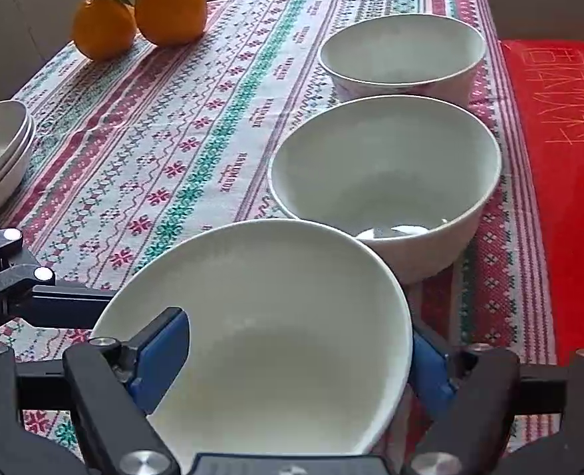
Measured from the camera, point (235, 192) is 314 millimeters away.
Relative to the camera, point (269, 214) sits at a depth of 294 millimeters.
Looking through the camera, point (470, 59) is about 293 millimeters away.
